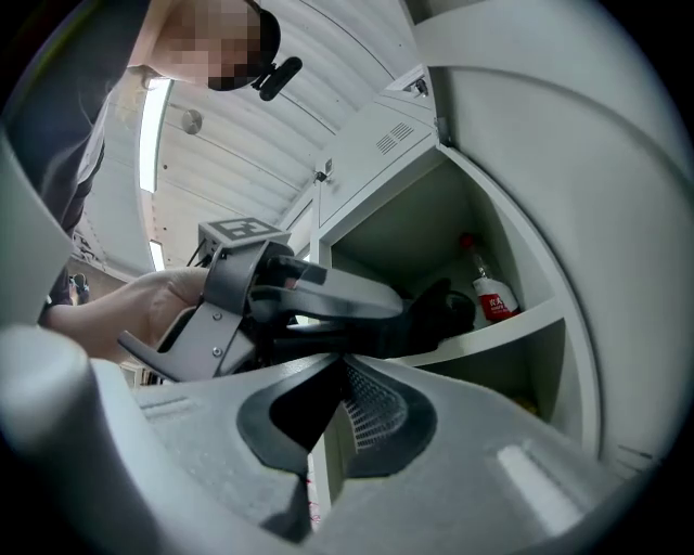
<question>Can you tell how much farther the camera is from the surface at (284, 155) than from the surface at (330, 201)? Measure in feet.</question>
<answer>Just about 3.4 feet.</answer>
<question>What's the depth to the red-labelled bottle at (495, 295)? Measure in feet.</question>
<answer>Around 0.8 feet.</answer>
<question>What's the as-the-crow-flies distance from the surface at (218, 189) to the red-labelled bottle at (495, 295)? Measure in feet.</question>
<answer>Best guess: 7.9 feet.</answer>
